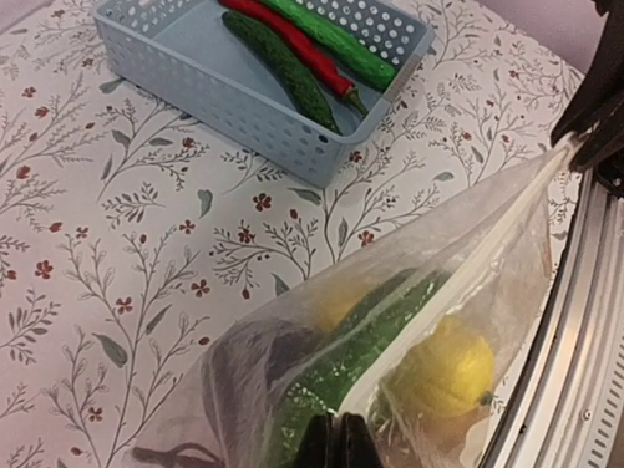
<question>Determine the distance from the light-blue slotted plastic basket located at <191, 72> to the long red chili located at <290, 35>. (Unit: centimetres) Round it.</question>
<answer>16</answer>
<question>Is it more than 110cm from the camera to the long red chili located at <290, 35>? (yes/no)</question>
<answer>No</answer>
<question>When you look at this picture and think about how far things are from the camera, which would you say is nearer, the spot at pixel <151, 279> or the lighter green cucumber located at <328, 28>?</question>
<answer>spot at pixel <151, 279></answer>
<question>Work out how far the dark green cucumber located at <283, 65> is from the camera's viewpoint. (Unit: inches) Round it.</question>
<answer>16</answer>
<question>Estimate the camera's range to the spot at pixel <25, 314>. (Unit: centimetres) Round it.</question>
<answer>28</answer>
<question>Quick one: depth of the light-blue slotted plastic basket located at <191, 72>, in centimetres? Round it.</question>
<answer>33</answer>
